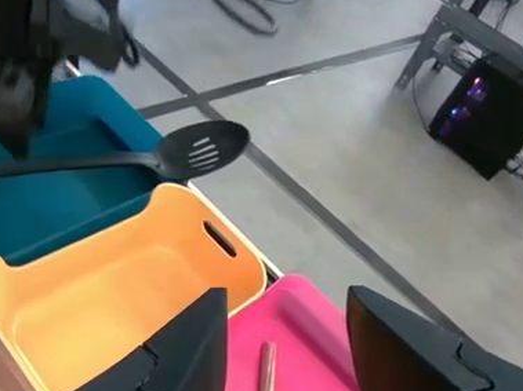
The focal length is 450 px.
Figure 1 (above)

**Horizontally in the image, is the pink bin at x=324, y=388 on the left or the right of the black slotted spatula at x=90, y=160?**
right

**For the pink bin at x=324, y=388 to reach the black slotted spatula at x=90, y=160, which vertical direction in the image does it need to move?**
up

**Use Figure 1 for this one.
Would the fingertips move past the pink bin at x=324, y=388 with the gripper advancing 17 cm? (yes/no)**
no

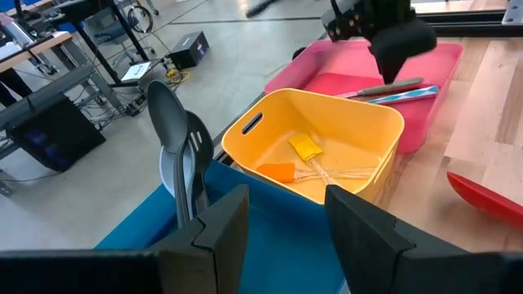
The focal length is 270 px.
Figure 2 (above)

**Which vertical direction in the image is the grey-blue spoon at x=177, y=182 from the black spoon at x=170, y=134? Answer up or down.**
down

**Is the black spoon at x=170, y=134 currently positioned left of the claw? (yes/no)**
yes

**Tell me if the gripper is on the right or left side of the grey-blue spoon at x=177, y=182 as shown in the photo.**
right

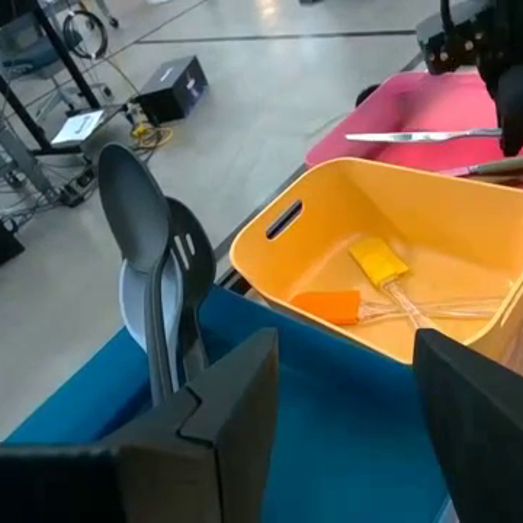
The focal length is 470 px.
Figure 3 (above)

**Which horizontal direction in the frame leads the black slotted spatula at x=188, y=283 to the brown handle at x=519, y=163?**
right

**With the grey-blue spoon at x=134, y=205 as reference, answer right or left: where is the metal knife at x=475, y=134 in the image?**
right

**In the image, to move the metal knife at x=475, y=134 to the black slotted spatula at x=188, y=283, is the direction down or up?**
down

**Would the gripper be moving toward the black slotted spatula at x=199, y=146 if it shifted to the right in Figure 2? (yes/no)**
no

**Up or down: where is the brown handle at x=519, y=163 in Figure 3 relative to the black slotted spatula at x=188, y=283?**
up

